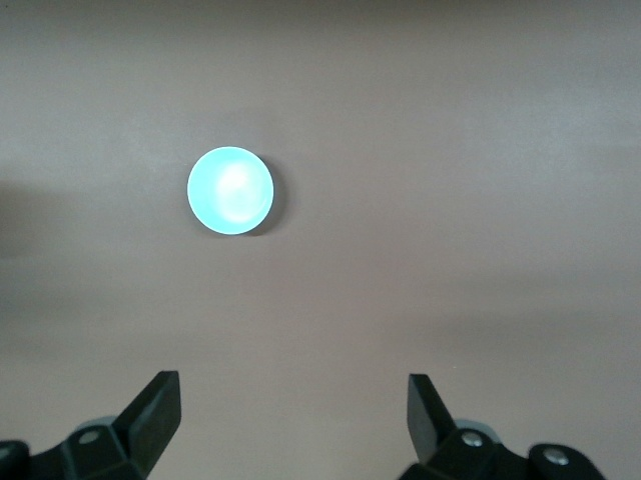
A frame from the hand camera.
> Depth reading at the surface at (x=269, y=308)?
Approx. 59.1 cm
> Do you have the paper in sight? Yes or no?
No
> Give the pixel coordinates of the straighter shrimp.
Not found
